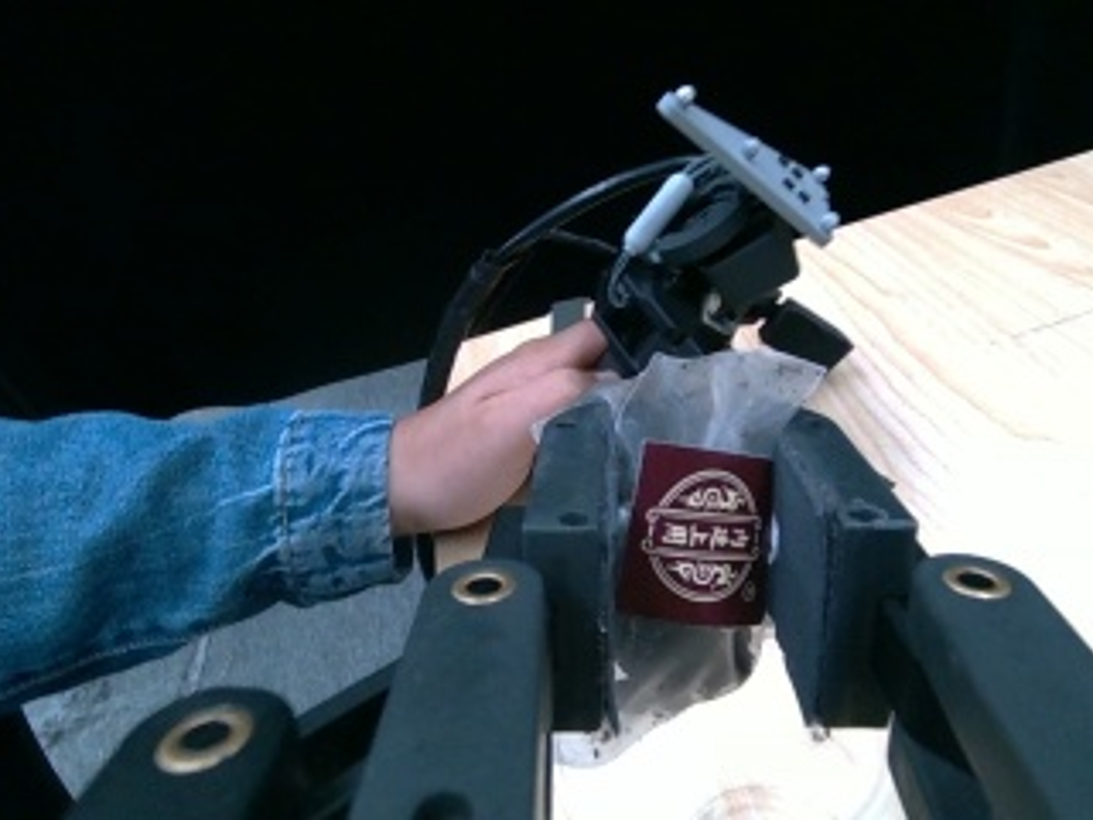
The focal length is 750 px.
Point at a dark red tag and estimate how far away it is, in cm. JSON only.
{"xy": [695, 562], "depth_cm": 9.1}
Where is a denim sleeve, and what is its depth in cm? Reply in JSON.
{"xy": [107, 531], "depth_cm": 25.3}
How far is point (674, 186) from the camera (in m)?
0.25
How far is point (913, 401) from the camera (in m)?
0.33
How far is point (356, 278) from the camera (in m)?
1.15
